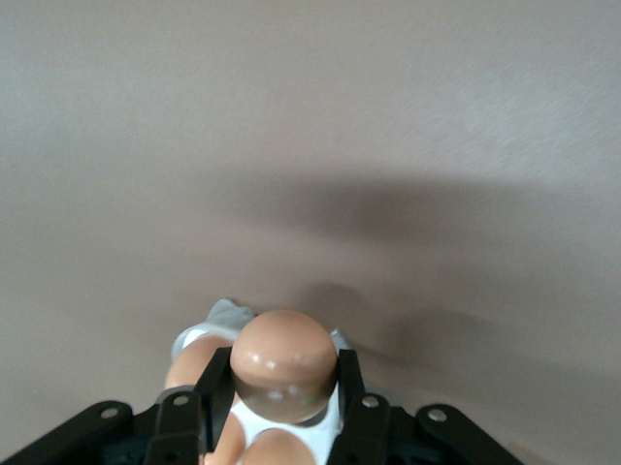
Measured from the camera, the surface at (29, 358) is 13 inches away.
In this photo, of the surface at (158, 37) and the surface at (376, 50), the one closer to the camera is the surface at (376, 50).
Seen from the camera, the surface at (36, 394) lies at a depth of 13 inches.
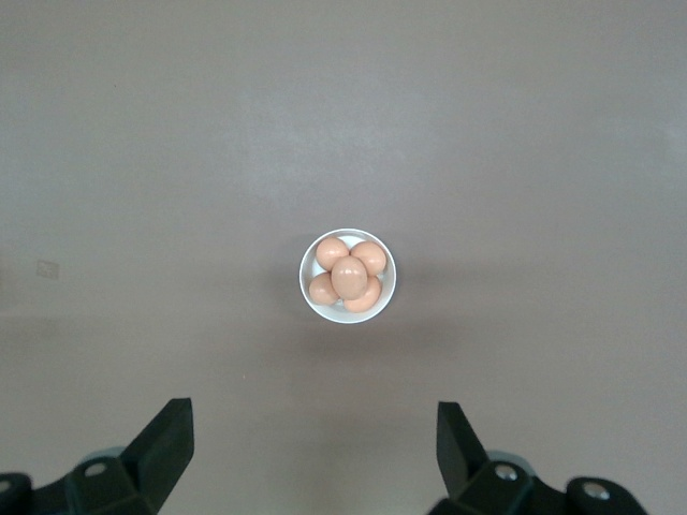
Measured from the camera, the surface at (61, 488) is 4 inches away.
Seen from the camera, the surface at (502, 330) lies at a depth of 22 inches.
